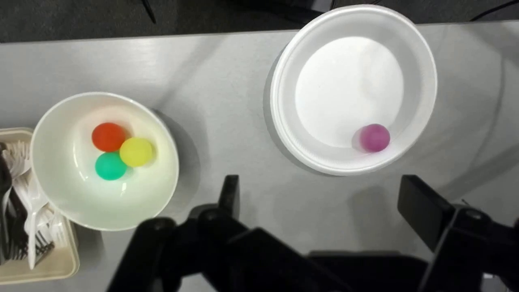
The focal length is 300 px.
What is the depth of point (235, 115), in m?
0.432
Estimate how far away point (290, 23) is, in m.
1.141
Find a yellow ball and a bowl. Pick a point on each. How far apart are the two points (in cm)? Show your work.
Yellow ball: pixel (136, 152), depth ≈ 40.0 cm
Bowl: pixel (101, 200), depth ≈ 41.3 cm
Gap in the image plane ≈ 8.6 cm
Depth gap = 41.3 - 40.0 = 1.3 cm
Distance = √(gap in the image plane² + depth gap²) = √(8.6² + 1.3²) = 8.7 cm
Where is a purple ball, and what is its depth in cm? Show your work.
Pixel: (374, 137)
Edges: (359, 142), (389, 134)
Size in the image = √((389 - 359)² + (142 - 134)²) = 31 px
Actual size ≈ 4.2 cm
Depth = focal length × actual size / size in the image = 300 × 4.2 / 31 = 40.6 cm
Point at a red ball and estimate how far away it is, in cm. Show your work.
Pixel: (108, 136)
Edges: (99, 149), (116, 124)
Size in the image = √((116 - 99)² + (149 - 124)²) = 30 px
Actual size ≈ 4.0 cm
Depth = focal length × actual size / size in the image = 300 × 4.0 / 30 = 40.0 cm
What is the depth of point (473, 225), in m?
0.107
